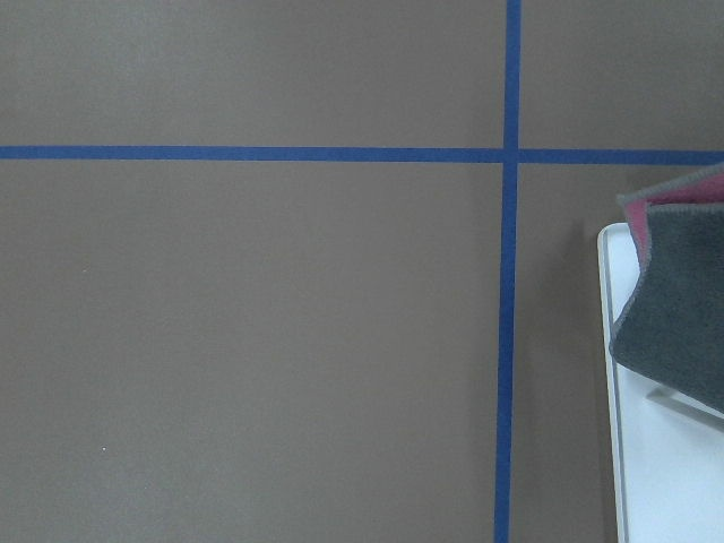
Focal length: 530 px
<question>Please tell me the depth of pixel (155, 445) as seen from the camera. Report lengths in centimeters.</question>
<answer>38.3</answer>
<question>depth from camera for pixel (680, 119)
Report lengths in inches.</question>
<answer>14.0</answer>
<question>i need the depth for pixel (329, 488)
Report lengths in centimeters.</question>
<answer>37.2</answer>
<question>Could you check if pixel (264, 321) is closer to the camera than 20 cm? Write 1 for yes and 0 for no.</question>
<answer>0</answer>
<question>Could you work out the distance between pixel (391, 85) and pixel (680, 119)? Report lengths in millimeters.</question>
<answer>198</answer>
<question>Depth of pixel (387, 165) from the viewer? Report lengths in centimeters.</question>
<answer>37.2</answer>
